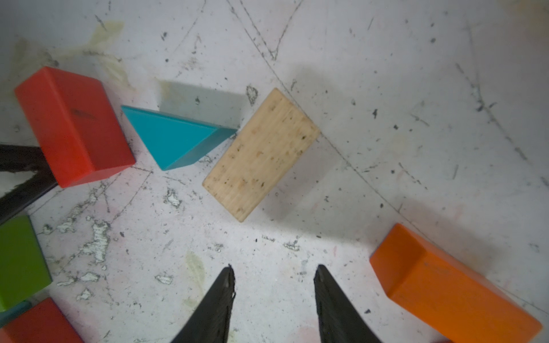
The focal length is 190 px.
> depth of the spot at pixel (148,129)
Roughly 4.0 inches
> Find the real distance, not the image one, between the spot at pixel (368,277) and the orange brick at (451,288).
Roughly 1.7 inches
> The orange brick at (451,288): less than 2 inches from camera?
No
> Please report the distance between the lens and the spot at pixel (469,331).
Roughly 3.6 inches
> How far off is the spot at pixel (378,195) from whoever took this picture?
Roughly 4.6 inches
> Depth reading at the spot at pixel (436,163)?
Roughly 4.3 inches
> What's the camera depth reading for the spot at pixel (122,277)?
Roughly 6.2 inches
